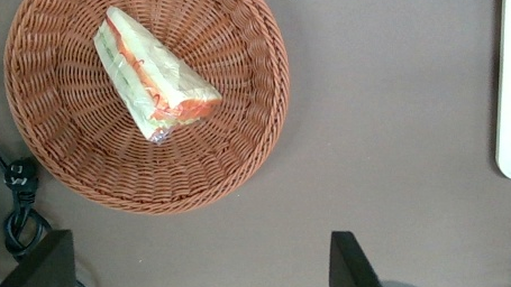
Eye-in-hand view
tool tip to the basket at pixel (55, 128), distance please
[mm] Answer in JSON.
Answer: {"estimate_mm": 370}
How far in the gripper's pointing direction does the sandwich lie beyond the fingertips? [mm] Answer in JSON.
Answer: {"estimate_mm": 237}
State the lateral offset of the sandwich with respect to the gripper tips. [mm] Answer in JSON. Count right as positive.
Answer: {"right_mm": -63}
